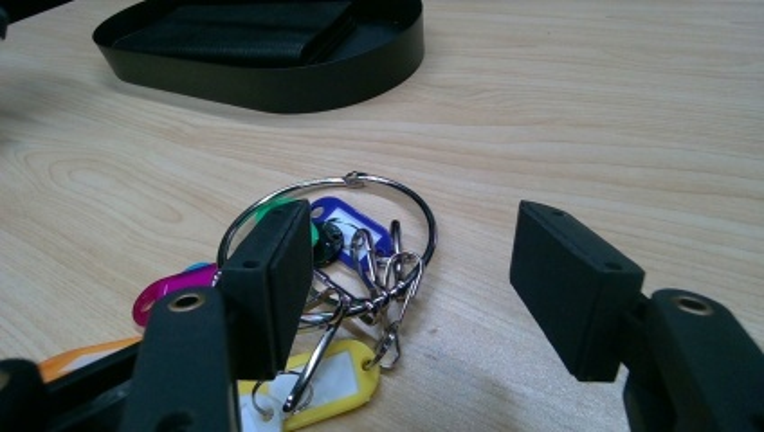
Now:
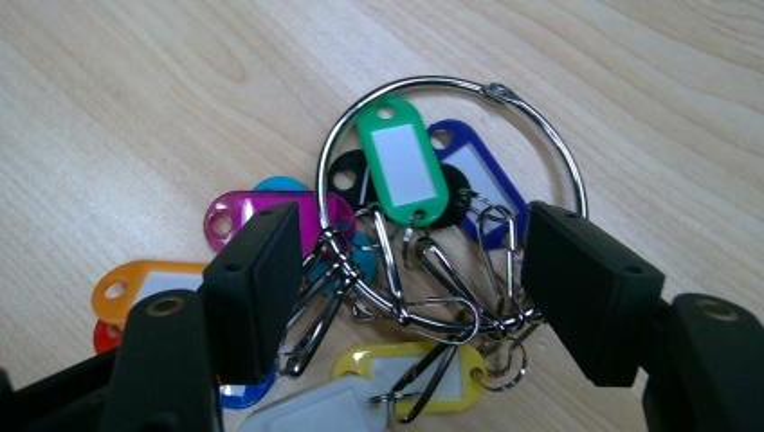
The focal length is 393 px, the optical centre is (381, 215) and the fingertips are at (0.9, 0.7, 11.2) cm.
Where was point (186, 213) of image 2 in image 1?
[122, 309]
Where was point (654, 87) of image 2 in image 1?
[473, 149]
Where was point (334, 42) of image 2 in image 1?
[243, 186]
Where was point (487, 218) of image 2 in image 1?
[356, 246]
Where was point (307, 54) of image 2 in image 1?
[224, 196]
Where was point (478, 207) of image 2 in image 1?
[349, 242]
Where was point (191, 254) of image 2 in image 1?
[119, 337]
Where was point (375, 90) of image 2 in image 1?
[266, 196]
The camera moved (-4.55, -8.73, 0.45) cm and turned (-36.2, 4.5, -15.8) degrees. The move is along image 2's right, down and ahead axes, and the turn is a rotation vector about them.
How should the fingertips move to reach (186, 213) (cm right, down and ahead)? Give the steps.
Same point in image 1: (122, 309)
Lens distortion: small
Corrected for the turn = (122, 309) rotated by (36.2, -4.5, 15.8) degrees = (59, -47)
Shift in y = -47 - 213 = -260 px
Pixels from centre = -47 - 215 = -262 px
Depth = (focal length * move down - pixels from centre * move ahead) / shift = (393 * (-8.73) - (-262) * 0.45) / (-260) = (-3430.89 - (-117.9)) / (-260) = -3312.99 / (-260) = 12.7 cm
Right of the camera = (x - centre x) * depth / focal length = (186 - 381) * 12.7 / 393 = -6.3 cm
Down from the camera = (y - centre y) * depth / focal length = (213 - 215) * 12.7 / 393 = -0.1 cm
From the fingertips = (right, down, depth) - fingertips = (-6.3, -0.1, 12.7) - (0.9, 0.7, 11.2) = (-7.2, -0.8, 1.5) cm
Would the fingertips close on that exact spot? no
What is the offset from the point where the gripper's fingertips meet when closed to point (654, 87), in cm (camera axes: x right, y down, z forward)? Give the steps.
Same point in image 1: (473, 149)
Lens distortion: small
Corrected for the turn = (473, 149) rotated by (36.2, -4.5, 15.8) degrees = (530, -137)
Shift in y = -137 - 87 = -224 px
Pixels from centre = -137 - 215 = -352 px
Depth = (focal length * move down - pixels from centre * move ahead) / shift = (393 * (-8.73) - (-352) * 0.45) / (-224) = (-3430.89 - (-158.4)) / (-224) = -3272.49 / (-224) = 14.6 cm
Right of the camera ≈ 10.3 cm
Down from the camera ≈ -4.8 cm
From the fingertips = (right, down, depth) - fingertips = (10.3, -4.8, 14.6) - (0.9, 0.7, 11.2) = (9.4, -5.5, 3.4) cm
Would the fingertips close on that exact spot? no
